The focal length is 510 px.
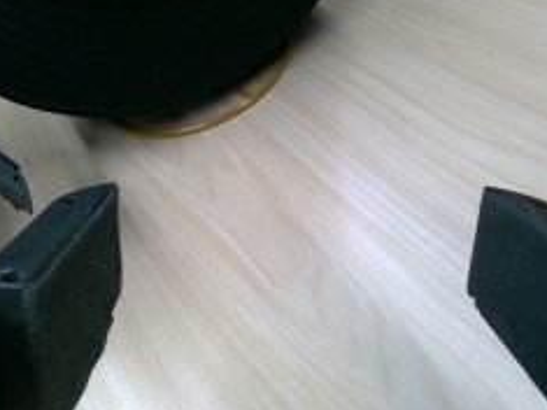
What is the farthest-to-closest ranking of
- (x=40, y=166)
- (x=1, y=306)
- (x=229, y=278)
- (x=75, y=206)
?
(x=40, y=166) → (x=229, y=278) → (x=75, y=206) → (x=1, y=306)

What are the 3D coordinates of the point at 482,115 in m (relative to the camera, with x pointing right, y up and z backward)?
(0.118, 0.051, -0.289)

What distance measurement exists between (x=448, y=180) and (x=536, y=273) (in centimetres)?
19.4

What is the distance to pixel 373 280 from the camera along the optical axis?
0.807 ft

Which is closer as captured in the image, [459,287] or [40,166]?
[459,287]

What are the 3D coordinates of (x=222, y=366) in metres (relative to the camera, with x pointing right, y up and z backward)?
(-0.024, -0.075, -0.238)

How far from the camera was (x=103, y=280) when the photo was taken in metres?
0.087

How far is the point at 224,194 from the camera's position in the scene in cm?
30.0

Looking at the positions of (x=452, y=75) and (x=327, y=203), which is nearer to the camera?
(x=327, y=203)

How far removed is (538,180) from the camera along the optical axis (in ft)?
0.841

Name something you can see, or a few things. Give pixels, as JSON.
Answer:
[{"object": "thin tan ring", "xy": [226, 112]}]

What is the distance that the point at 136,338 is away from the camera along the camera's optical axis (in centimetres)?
25.7

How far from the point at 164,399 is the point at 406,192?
0.158 meters

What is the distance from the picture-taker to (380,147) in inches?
11.55

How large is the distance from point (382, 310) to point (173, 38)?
19.1cm

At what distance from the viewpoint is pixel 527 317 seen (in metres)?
0.087

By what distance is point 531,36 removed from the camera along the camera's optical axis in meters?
0.317

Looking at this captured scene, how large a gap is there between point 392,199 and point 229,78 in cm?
13.4
